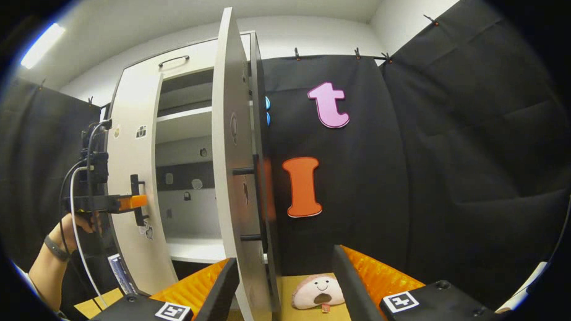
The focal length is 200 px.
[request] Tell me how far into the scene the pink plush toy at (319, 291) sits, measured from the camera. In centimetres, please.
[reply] 55.0 cm
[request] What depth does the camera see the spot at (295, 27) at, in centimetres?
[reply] 132.1 cm
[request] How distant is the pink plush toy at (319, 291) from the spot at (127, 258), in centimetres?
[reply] 69.1 cm
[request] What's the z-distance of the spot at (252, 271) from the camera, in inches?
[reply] 10.3 in
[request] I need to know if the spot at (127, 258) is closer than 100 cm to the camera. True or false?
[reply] true
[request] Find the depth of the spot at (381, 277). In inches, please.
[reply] 3.3 in
